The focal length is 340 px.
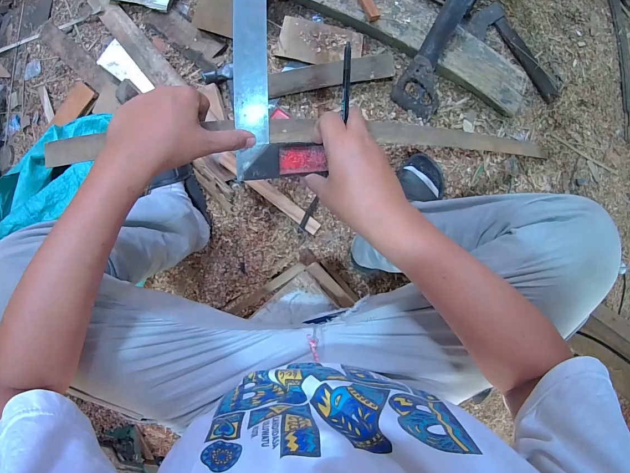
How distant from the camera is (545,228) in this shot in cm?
31.3

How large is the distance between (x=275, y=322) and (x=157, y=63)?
0.609m

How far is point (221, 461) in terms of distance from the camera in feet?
0.661

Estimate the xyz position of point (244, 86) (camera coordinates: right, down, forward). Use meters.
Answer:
(-0.076, -0.165, 0.343)

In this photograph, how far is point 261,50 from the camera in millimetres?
337

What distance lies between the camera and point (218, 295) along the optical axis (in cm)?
75.8

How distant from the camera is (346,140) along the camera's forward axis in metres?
0.330

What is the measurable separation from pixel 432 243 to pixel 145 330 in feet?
1.019

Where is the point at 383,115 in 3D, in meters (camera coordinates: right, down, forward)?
(0.150, -0.262, 0.695)

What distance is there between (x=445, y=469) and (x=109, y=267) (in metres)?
0.437

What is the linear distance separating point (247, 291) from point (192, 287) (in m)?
0.144

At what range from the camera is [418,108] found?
682 mm

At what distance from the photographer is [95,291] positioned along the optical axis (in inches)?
9.89

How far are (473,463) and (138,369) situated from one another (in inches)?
13.45

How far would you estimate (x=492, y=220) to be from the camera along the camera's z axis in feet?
1.310

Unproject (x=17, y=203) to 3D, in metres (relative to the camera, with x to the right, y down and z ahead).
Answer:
(-0.606, -0.078, 0.496)

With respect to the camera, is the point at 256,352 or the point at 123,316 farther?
the point at 256,352

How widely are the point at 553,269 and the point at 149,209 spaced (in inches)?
23.86

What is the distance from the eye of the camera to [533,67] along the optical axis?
60.5 cm
